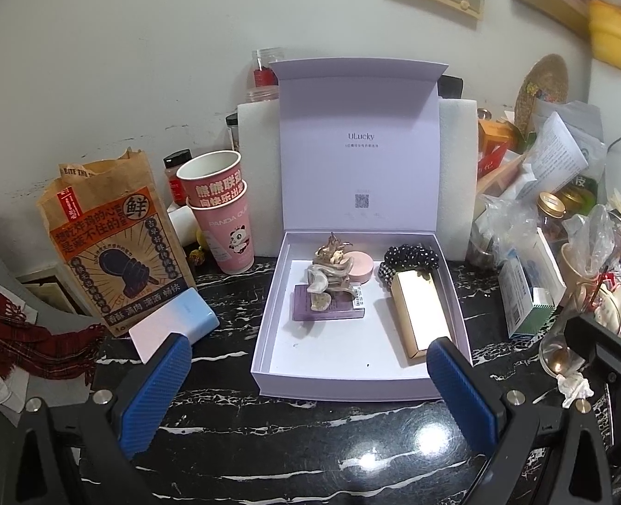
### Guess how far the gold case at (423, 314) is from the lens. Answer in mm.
301 mm

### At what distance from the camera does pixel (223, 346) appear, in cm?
34.1 cm

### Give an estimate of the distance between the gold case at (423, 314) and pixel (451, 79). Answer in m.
0.320 m

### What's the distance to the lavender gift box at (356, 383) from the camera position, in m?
0.246 m

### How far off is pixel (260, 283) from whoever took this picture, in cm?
42.4 cm

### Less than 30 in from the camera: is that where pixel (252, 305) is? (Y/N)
Y

